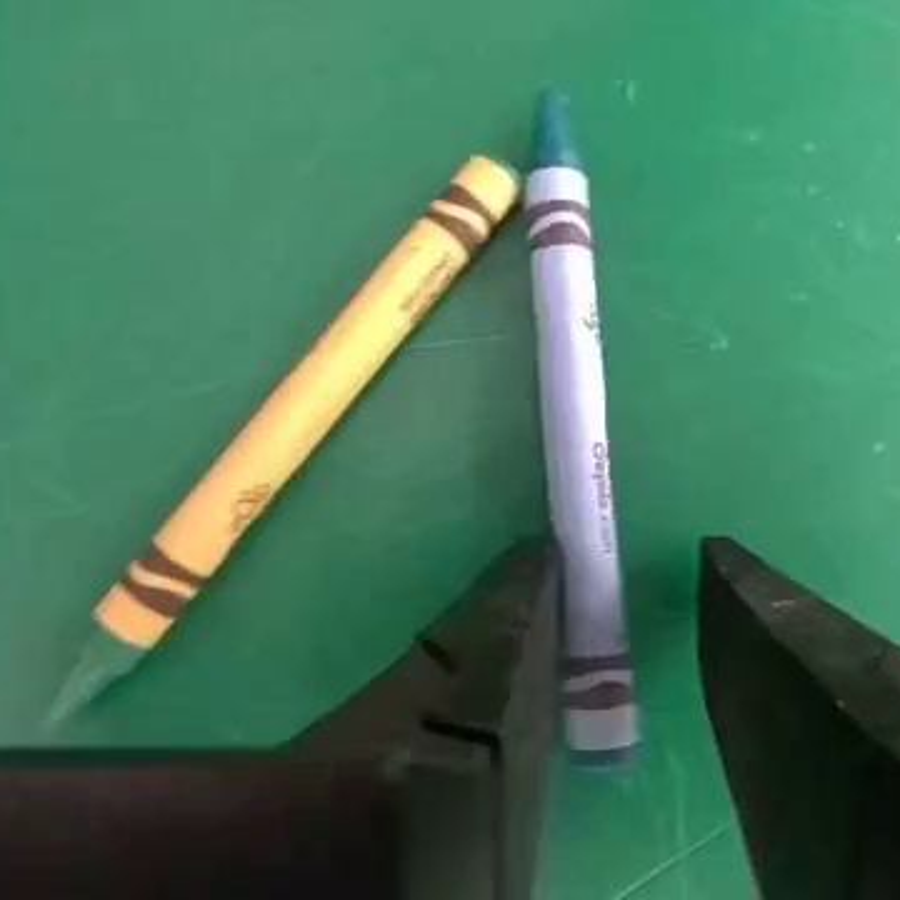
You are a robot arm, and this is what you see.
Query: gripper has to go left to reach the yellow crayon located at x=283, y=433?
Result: Yes.
